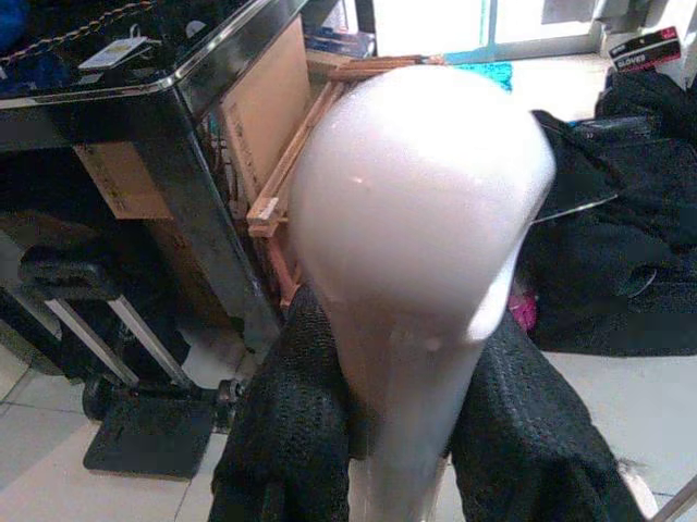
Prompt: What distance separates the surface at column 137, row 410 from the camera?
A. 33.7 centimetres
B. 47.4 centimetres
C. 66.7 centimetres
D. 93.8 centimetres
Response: D.

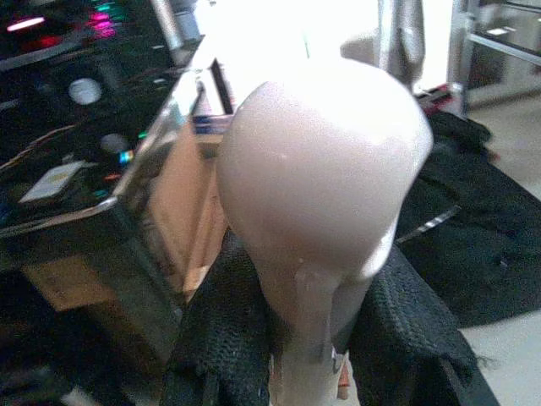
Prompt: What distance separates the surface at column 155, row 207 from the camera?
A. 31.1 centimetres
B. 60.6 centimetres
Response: B.

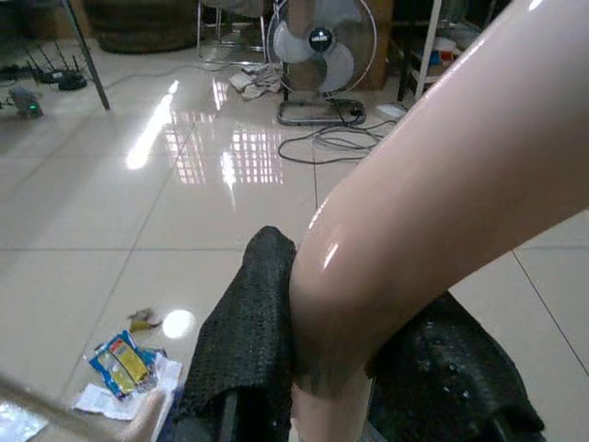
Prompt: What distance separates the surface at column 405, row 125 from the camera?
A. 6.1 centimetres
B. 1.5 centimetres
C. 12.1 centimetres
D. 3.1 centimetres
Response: A.

